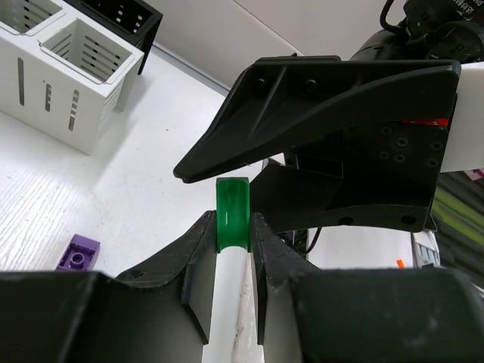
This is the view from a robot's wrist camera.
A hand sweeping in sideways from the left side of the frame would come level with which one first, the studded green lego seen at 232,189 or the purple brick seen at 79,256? the purple brick
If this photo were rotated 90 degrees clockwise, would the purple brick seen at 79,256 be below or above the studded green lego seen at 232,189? above
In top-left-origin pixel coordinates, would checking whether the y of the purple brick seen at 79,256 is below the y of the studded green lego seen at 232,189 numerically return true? no
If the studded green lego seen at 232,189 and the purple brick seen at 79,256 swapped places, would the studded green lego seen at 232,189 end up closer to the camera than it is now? no
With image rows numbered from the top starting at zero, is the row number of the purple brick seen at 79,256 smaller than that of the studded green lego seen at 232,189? no
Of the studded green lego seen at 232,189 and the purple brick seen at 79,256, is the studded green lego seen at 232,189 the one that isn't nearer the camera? no
